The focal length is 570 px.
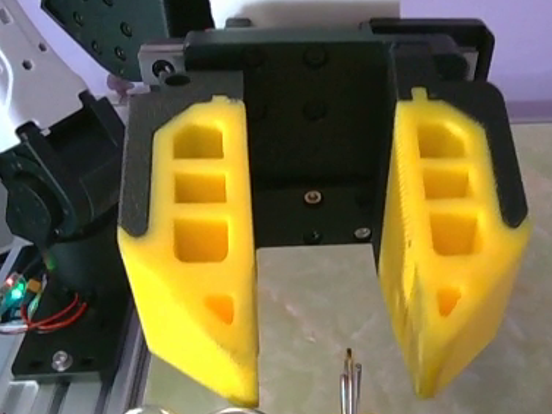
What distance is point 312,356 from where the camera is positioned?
1.339 ft

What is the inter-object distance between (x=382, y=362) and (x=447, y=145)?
299 millimetres

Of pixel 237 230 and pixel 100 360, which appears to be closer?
pixel 237 230

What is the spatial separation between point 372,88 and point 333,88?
0.01m

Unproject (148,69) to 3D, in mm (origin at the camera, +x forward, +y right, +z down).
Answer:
(156, -33, -36)

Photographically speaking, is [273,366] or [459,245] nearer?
[459,245]

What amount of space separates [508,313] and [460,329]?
0.36 m

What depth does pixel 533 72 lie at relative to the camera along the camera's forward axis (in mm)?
707

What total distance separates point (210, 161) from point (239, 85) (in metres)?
0.02

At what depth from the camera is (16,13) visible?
14.21 inches

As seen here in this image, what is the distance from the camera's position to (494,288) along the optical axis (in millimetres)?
107

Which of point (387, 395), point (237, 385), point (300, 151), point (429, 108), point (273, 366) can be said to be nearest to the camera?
point (237, 385)

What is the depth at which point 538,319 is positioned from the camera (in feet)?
1.37

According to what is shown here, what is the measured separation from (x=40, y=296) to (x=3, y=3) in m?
0.21

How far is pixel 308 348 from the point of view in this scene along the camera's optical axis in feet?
1.36

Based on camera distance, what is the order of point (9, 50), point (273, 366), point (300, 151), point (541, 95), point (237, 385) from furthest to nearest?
point (541, 95)
point (273, 366)
point (9, 50)
point (300, 151)
point (237, 385)

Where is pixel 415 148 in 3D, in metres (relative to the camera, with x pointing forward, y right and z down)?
(0.123, 0.031, -0.013)

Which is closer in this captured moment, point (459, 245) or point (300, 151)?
point (459, 245)

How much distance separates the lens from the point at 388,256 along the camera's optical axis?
5.54 inches

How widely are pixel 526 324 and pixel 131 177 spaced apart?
1.249ft

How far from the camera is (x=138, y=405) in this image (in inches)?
15.29

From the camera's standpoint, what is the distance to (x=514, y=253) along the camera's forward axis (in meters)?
0.11

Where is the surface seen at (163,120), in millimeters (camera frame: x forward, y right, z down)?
(129, -24, -19)
